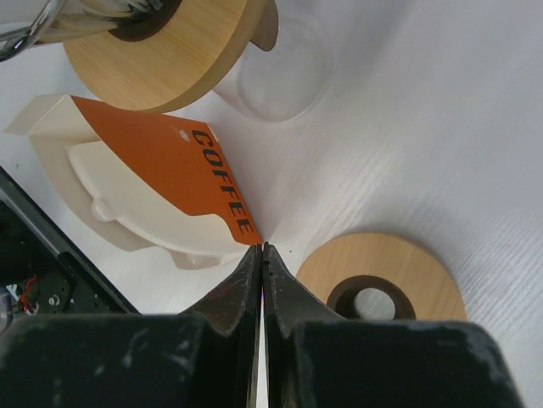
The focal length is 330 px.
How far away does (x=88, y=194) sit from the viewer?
0.236 metres

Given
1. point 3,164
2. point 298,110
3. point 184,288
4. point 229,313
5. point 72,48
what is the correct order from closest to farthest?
point 229,313
point 72,48
point 298,110
point 184,288
point 3,164

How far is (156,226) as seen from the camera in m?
0.243

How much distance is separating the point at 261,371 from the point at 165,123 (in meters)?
0.214

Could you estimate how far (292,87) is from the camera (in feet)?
0.872

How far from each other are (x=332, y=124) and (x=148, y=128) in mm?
135

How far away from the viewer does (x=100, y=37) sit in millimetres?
154

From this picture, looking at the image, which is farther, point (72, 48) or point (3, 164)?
point (3, 164)

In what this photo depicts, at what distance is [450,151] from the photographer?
0.220m

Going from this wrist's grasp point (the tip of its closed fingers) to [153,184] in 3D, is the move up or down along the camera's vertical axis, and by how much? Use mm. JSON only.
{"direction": "up", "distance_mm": 34}

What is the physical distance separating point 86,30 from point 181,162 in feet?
0.420

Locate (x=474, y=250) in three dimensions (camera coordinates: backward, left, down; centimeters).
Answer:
(-21.8, -13.5, 2.9)

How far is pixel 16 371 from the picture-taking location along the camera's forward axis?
0.030m

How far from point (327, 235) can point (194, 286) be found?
0.149 meters

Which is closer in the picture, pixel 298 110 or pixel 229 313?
pixel 229 313

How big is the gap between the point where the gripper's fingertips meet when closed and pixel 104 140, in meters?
0.118

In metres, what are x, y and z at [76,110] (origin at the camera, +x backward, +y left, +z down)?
(-0.206, 0.122, -0.060)

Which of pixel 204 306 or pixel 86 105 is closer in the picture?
pixel 204 306

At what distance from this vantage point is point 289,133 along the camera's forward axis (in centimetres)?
27.0

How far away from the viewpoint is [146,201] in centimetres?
23.6

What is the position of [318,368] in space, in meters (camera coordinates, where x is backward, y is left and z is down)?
(-0.031, -0.004, 0.015)

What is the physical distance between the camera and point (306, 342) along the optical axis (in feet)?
0.107

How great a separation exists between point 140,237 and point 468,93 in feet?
0.815

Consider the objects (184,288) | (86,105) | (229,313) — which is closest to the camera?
(229,313)

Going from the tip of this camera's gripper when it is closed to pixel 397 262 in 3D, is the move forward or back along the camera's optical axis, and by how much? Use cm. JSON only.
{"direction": "forward", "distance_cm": 7.0}

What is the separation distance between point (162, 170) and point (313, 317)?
0.172 metres

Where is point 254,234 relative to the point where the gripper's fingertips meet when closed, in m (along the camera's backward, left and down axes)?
(-0.131, 0.010, 0.003)
